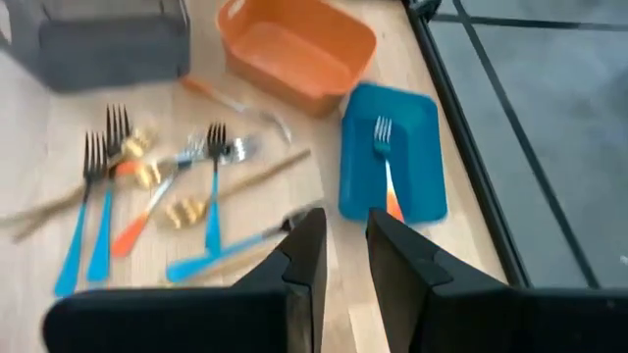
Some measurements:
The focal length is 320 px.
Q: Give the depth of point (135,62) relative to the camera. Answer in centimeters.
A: around 39.1 cm
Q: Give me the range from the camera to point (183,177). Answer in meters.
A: around 0.396 m
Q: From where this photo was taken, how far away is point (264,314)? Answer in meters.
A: around 0.036 m
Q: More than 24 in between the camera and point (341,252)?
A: no
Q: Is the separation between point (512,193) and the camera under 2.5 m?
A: yes
